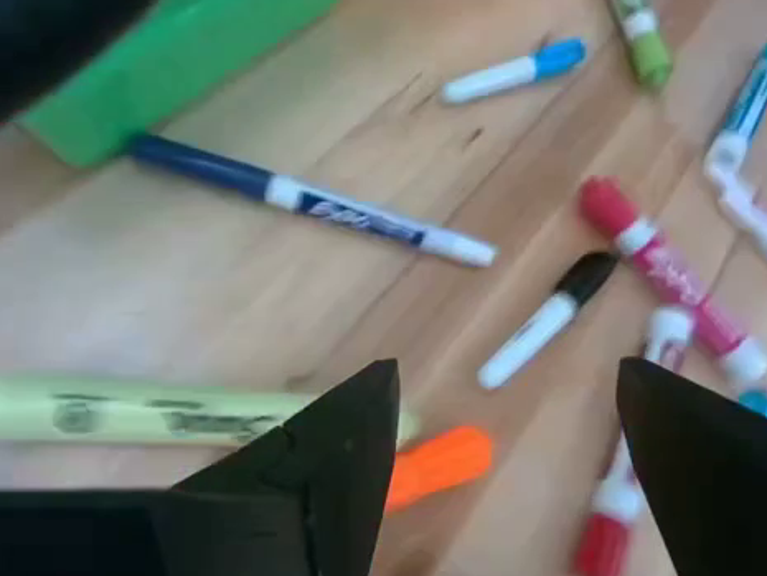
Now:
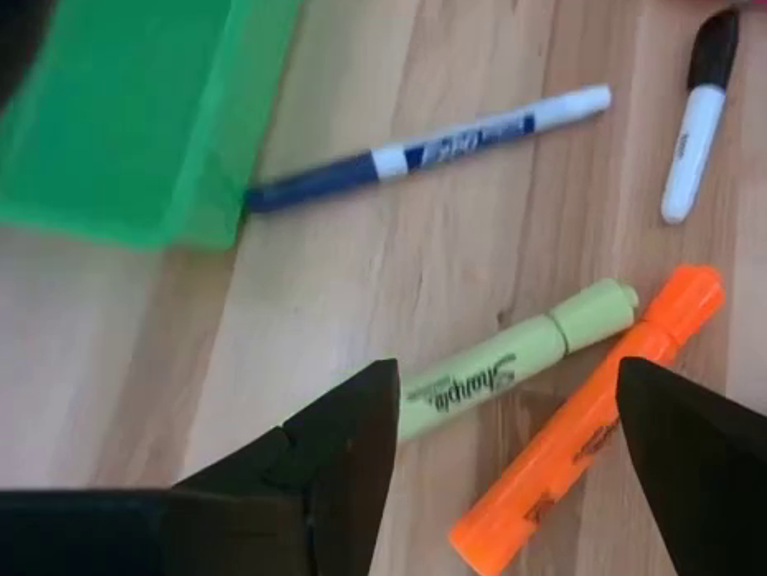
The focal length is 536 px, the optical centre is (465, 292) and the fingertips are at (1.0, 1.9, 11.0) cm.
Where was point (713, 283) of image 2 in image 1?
[485, 454]
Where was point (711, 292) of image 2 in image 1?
[479, 461]
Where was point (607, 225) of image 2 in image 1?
[431, 357]
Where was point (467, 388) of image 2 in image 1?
[212, 425]
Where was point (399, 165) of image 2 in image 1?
[290, 200]
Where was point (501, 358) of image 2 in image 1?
[263, 415]
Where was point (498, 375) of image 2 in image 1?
[248, 429]
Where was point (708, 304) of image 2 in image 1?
[470, 470]
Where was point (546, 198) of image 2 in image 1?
[396, 305]
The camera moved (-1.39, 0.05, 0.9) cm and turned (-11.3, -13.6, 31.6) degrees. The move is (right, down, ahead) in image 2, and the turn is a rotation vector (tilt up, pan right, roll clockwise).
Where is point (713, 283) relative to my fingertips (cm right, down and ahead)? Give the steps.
Same point in image 1: (485, 454)
Lens distortion: small
With the camera's turn undone = (485, 454) rotated by (11.3, 13.6, -31.6) degrees = (663, 284)
Disparity in x = 663 − 713 = -50 px
Pixels from centre = 663 − 465 = 198 px
Depth = (focal length × move right − pixels from centre × move ahead) / disparity = (536 × (-1.39) − 198 × 0.9) / (-50) = (-745.04 − 178.2) / (-50) = -923.24 / (-50) = 18.5 cm
Right of the camera = (x − centre x) × depth / focal length = (713 − 465) × 18.5 / 536 = 8.6 cm
Down from the camera = (y − centre y) × depth / focal length = (283 − 292) × 18.5 / 536 = -0.3 cm
From the fingertips = (right, down, depth) − fingertips = (8.6, -0.3, 18.5) − (1.0, 1.9, 11.0) = (7.6, -2.2, 7.5) cm
Would closing now pinch that exact spot? no
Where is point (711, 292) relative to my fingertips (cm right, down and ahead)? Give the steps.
Same point in image 1: (479, 461)
Lens distortion: small
With the camera's turn undone = (479, 461) rotated by (11.3, 13.6, -31.6) degrees = (661, 293)
Disparity in x = 661 − 711 = -50 px
Pixels from centre = 661 − 465 = 196 px
Depth = (focal length × move right − pixels from centre × move ahead) / disparity = (536 × (-1.39) − 196 × 0.9) / (-50) = (-745.04 − 176.4) / (-50) = -921.44 / (-50) = 18.4 cm
Right of the camera = (x − centre x) × depth / focal length = (711 − 465) × 18.4 / 536 = 8.4 cm
Down from the camera = (y − centre y) × depth / focal length = (292 − 292) × 18.4 / 536 = 0.0 cm
From the fingertips = (right, down, depth) − fingertips = (8.4, 0.0, 18.4) − (1.0, 1.9, 11.0) = (7.4, -1.9, 7.4) cm
Would closing now pinch that exact spot? no
